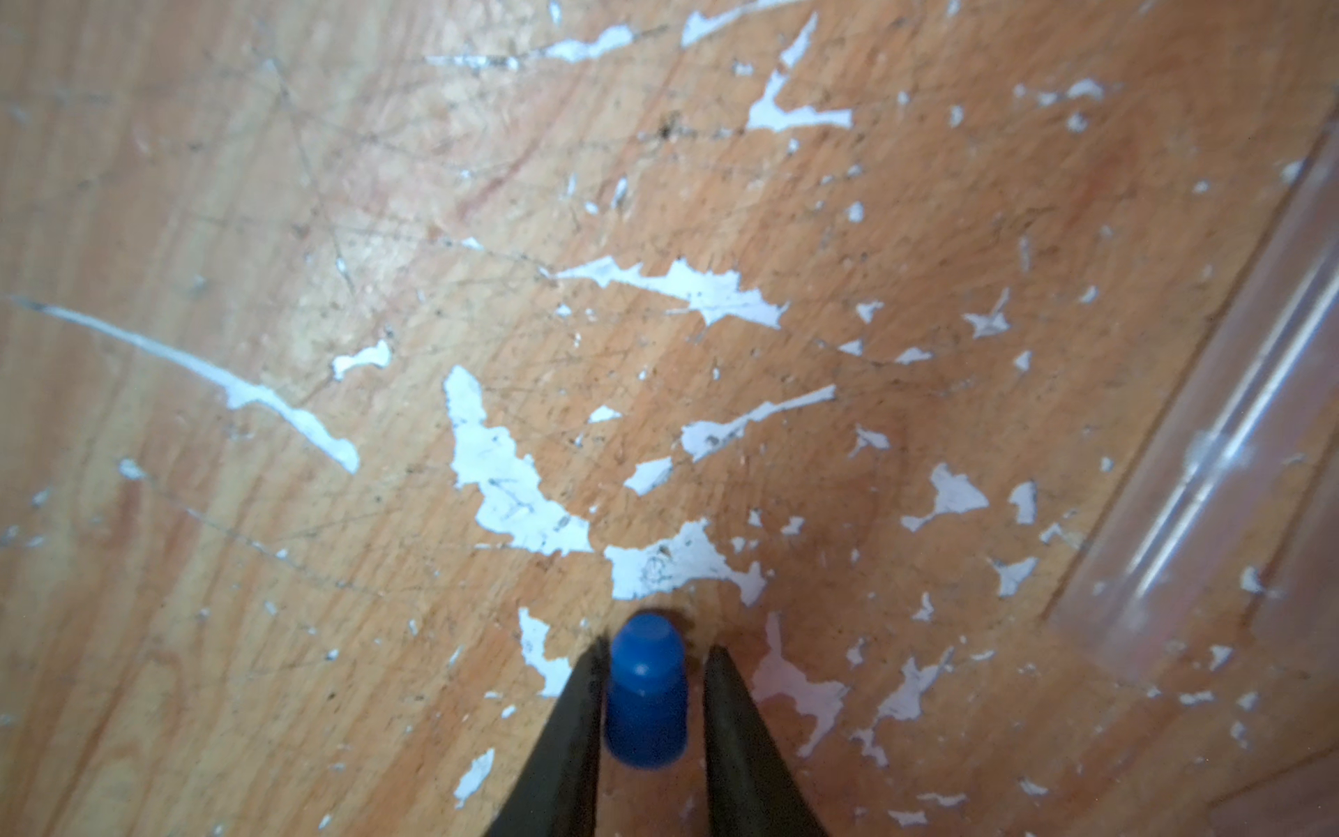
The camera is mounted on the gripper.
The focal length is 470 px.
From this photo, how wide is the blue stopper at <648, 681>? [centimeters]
1.5 centimeters
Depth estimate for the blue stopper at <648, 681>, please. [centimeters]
8.5 centimeters
